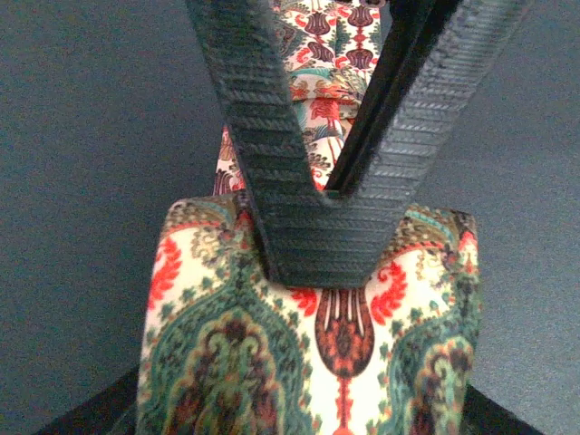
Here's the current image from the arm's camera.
Judging by eye, the spot at (483,106) is 14.4 centimeters from the camera.
In this image, the depth of the spot at (218,228) is roughly 6.1 centimeters.
Of the spot at (381,385) and the spot at (96,342), the camera is closer to the spot at (381,385).
The spot at (164,17) is at a depth of 18.0 centimeters.
The distance from the camera to the spot at (52,165) comes out to 13.4 centimeters.
The spot at (44,353) sits 10.0 centimeters from the camera.
